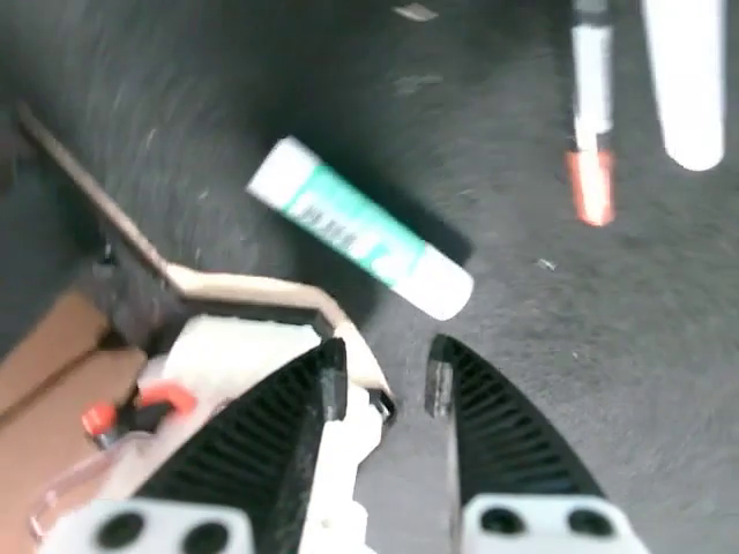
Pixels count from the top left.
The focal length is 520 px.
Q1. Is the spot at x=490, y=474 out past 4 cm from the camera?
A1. yes

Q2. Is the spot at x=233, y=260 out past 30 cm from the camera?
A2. no

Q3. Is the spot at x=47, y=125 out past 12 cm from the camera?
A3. yes

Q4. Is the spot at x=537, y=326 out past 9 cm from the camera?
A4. yes

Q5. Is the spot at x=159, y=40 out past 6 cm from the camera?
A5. yes

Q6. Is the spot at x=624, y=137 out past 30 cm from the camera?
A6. no

